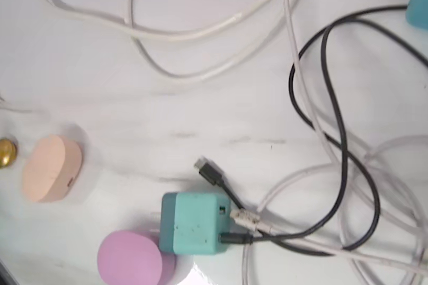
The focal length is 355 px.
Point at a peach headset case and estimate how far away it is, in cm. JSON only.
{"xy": [50, 169], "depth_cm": 30.9}
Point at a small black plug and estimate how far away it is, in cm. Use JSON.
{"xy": [209, 172], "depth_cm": 27.5}
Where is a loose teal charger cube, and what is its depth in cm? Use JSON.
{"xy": [193, 224], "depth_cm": 25.1}
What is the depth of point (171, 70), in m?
0.31
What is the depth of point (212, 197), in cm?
25.2
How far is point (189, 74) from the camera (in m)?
0.30
